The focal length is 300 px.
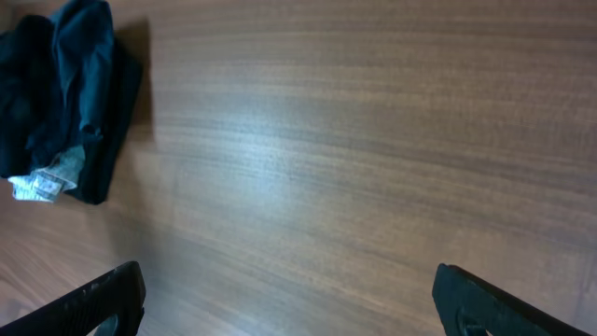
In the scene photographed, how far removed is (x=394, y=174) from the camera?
0.999 ft

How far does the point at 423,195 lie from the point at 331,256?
11.3 cm

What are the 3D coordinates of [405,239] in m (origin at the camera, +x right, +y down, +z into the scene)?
(0.107, 0.070, 0.292)

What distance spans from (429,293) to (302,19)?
33.6 centimetres

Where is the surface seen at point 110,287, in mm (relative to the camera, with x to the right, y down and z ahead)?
(-47, 31, 77)

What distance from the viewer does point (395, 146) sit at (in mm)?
307

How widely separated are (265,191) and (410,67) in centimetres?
21.1

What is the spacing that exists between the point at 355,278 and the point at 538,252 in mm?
158

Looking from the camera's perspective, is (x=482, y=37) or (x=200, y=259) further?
(x=200, y=259)

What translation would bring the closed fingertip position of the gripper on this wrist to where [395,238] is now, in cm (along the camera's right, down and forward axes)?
(9.8, 3.5, 20.2)

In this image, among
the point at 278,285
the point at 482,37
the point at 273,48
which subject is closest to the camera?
the point at 482,37

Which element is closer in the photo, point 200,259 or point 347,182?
point 347,182

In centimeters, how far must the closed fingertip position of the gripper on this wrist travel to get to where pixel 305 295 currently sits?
25.5

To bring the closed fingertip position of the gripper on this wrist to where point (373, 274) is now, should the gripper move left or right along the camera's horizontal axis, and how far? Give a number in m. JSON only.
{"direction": "right", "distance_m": 0.078}

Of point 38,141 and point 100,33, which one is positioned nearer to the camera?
point 38,141

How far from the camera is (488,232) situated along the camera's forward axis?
264 millimetres

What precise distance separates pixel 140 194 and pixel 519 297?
477mm

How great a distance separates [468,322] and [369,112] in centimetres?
26.5

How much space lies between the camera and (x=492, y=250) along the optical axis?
0.856ft

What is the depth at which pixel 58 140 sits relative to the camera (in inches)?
17.24

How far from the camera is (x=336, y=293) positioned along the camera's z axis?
1.031 feet

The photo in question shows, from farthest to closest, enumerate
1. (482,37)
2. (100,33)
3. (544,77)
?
1. (100,33)
2. (482,37)
3. (544,77)

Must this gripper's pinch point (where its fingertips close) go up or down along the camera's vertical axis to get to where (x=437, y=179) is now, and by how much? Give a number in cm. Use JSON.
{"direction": "up", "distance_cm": 2.3}

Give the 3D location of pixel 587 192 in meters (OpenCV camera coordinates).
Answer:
(0.233, 0.020, 0.239)

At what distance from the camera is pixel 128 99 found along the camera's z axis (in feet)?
1.575

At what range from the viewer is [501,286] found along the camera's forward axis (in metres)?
0.255

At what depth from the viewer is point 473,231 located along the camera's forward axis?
26.9cm
